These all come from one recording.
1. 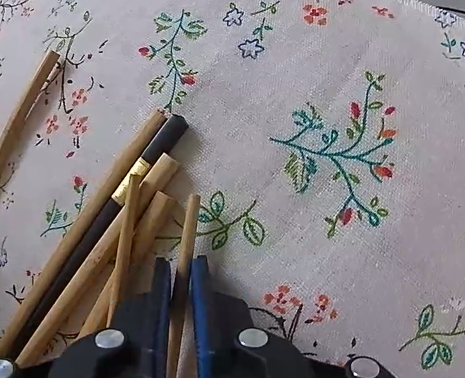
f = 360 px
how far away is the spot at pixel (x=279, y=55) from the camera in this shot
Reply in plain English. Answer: The camera is 5.1 in from the spot at pixel (x=279, y=55).
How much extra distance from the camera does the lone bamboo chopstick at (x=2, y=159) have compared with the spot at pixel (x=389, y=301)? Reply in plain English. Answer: About 2.5 in.
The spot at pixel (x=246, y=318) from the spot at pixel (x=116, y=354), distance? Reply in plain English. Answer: Roughly 1.4 in in a straight line.
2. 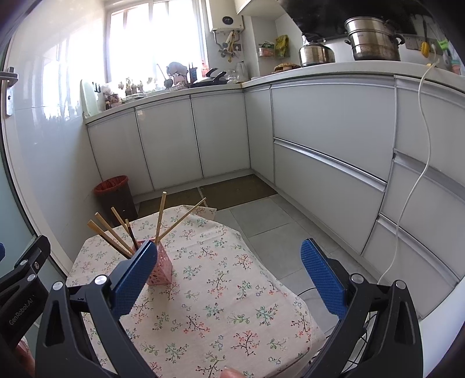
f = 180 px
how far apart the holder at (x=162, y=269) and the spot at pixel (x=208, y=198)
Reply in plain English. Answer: It comes to 36.8 in.
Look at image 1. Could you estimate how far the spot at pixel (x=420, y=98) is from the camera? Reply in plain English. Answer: Maybe 4.4 in.
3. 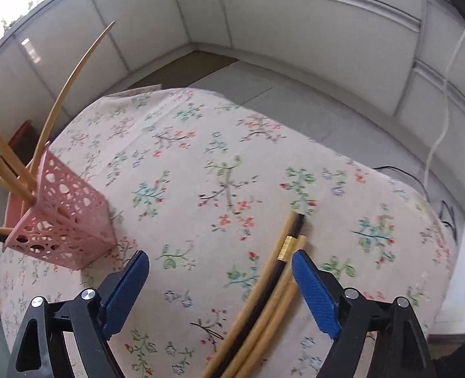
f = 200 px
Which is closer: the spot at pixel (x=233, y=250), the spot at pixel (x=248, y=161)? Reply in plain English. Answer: The spot at pixel (x=233, y=250) sits closer.
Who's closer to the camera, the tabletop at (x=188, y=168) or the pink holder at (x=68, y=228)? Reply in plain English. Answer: The pink holder, it seems.
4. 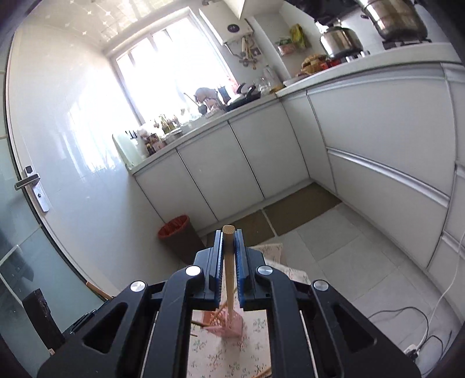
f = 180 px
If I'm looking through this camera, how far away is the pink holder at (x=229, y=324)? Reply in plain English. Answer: Maybe 14.2 in.
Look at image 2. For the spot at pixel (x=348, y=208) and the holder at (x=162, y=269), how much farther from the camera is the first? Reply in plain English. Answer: Approximately 9.0 in.
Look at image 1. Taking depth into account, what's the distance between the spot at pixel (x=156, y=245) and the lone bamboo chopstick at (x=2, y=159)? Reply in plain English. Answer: Around 4.4 in, point to point.
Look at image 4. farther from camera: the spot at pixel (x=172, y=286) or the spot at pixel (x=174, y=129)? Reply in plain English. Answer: Looks like the spot at pixel (x=174, y=129).
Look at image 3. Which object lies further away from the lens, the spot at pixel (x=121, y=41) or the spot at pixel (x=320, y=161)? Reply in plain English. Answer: The spot at pixel (x=121, y=41) is the more distant one.
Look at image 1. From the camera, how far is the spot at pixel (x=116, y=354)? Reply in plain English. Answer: Estimated at 2.8 in.
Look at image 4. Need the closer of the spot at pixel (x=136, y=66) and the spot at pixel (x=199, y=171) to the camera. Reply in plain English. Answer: The spot at pixel (x=199, y=171), it seems.
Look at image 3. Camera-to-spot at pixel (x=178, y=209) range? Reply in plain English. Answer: About 7.1 in.
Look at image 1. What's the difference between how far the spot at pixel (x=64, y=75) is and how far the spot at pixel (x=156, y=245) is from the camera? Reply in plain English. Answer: Depth difference is 1.3 in.
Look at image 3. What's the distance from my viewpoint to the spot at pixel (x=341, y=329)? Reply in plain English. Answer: I'd say 2.1 in.
